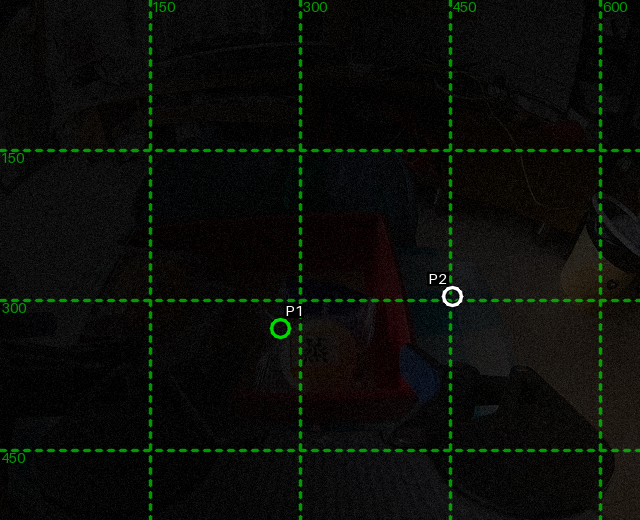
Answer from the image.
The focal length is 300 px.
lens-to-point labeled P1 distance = 20 centimetres
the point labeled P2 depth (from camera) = 30 centimetres
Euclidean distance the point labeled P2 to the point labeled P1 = 19 centimetres
